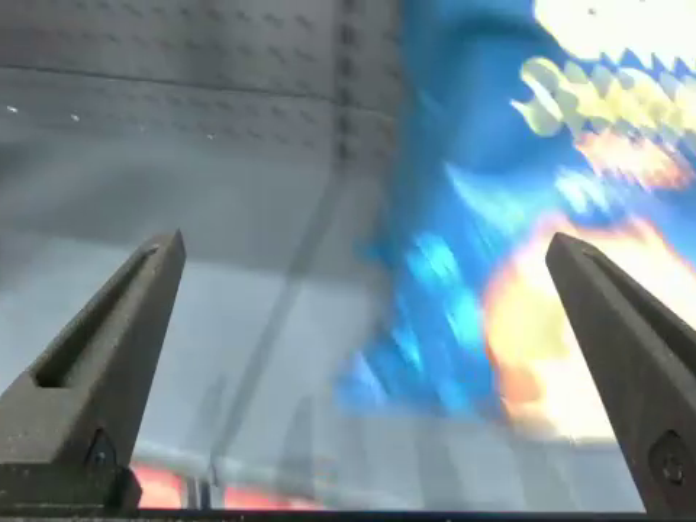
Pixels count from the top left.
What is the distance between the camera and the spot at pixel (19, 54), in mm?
431 mm
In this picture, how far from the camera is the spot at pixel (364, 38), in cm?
38.8 cm
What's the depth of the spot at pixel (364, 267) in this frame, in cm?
34.1 cm
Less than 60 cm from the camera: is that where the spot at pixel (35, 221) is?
yes
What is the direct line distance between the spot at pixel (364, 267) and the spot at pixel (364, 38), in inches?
7.6 in
